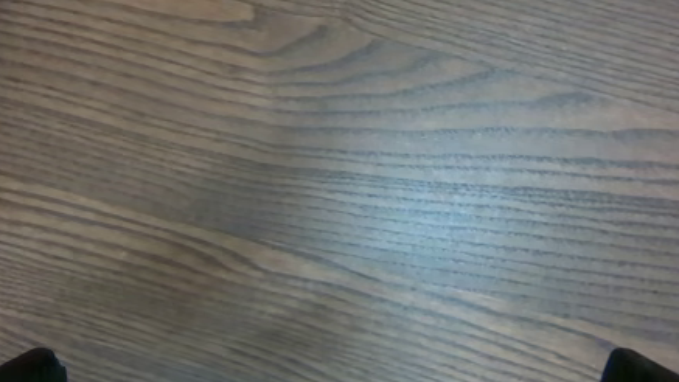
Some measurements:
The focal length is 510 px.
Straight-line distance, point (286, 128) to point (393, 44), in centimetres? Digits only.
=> 7
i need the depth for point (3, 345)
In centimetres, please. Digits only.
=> 25
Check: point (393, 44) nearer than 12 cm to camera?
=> nope
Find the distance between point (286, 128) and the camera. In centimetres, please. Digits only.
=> 27
